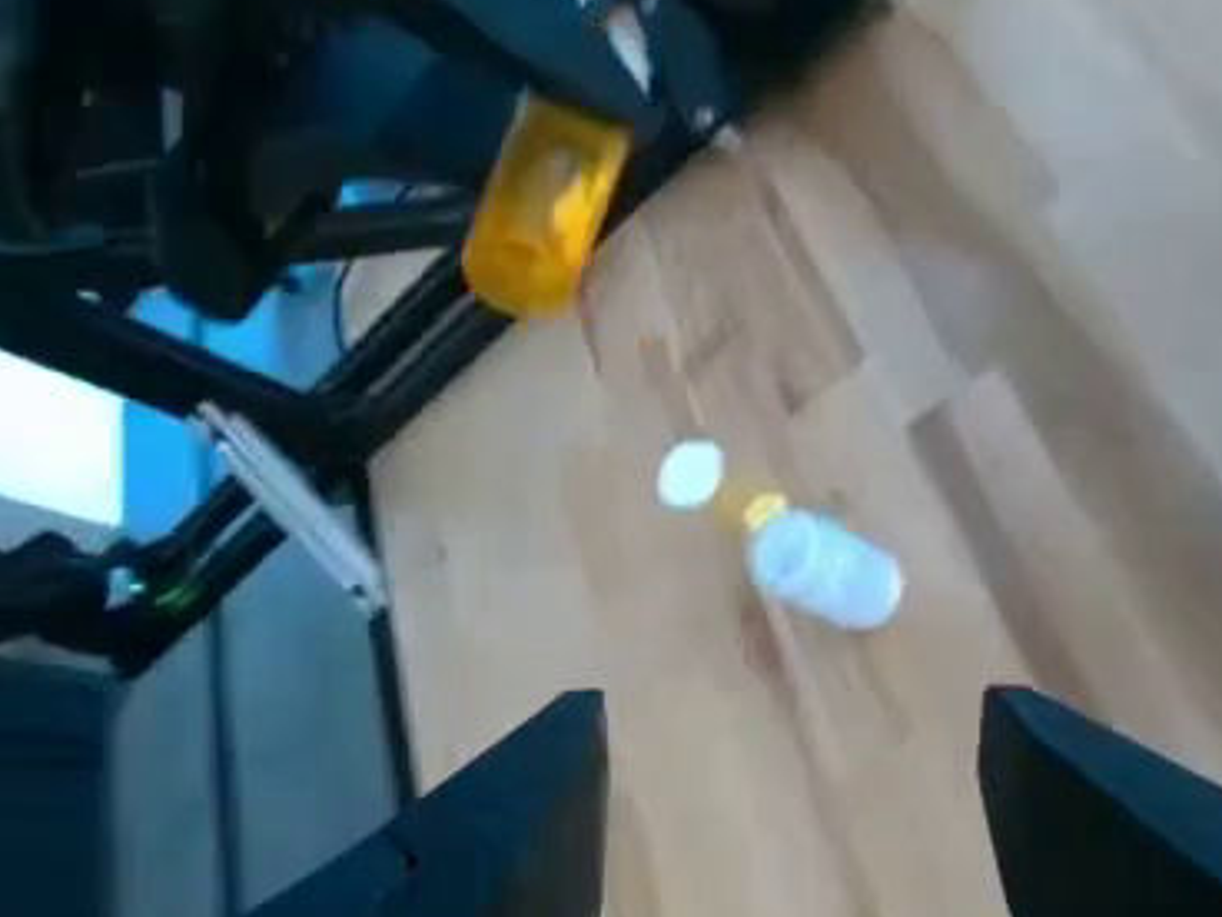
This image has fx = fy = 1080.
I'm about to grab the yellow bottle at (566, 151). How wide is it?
2.3cm

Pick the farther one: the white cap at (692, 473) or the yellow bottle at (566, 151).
the white cap

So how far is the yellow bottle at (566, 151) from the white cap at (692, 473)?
21.8cm

